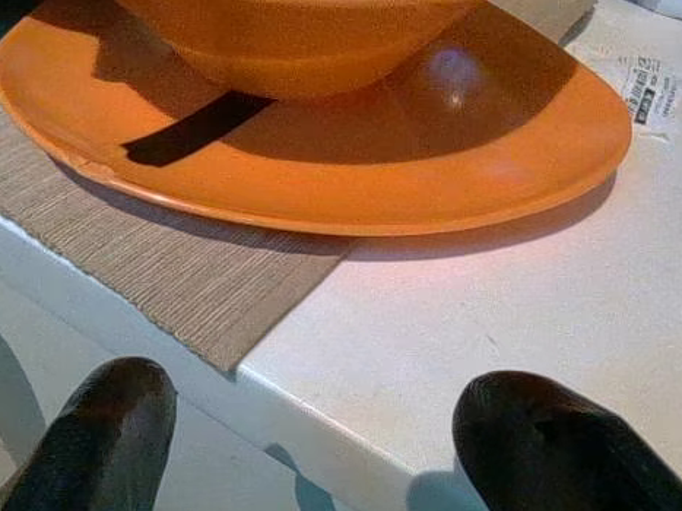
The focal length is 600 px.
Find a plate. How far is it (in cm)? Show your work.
Pixel: (395, 158)
Edges: (8, 113), (630, 123)
Size in pixels = sqrt((630 - 8)**2 + (123 - 113)**2) = 622 px
True size ~ 21.0 cm
Distance from the camera = focal length * true size / size in pixels = 600 * 21.0 / 622 = 20.3 cm
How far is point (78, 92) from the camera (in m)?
0.212
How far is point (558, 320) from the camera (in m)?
0.176
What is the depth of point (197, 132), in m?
0.209
